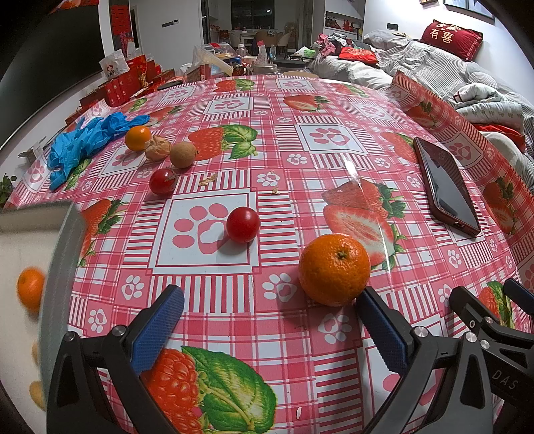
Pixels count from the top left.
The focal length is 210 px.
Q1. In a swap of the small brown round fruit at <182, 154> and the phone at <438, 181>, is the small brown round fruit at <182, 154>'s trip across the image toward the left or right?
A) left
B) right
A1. B

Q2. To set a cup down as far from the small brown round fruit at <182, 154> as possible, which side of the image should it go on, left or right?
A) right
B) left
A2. A

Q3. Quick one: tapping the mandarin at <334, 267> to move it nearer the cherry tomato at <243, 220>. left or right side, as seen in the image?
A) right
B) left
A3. A

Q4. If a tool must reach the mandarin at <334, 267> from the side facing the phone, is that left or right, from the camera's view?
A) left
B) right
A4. B

